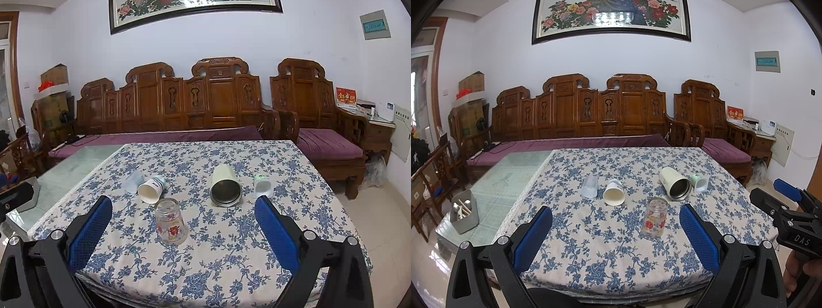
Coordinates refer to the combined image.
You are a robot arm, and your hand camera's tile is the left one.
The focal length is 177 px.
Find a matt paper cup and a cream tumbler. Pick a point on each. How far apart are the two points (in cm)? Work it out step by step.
Matt paper cup: pixel (151, 189), depth ≈ 50.5 cm
Cream tumbler: pixel (225, 186), depth ≈ 48.9 cm
Difference in the image plane ≈ 21.3 cm
Depth difference = 50.5 − 48.9 = 1.6 cm
Straight-line distance = √(difference in the image plane² + depth difference²) = √(21.3² + 1.6²) = 21.4 cm
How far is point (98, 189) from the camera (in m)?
0.62
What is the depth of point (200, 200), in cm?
51.4
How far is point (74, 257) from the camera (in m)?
0.06
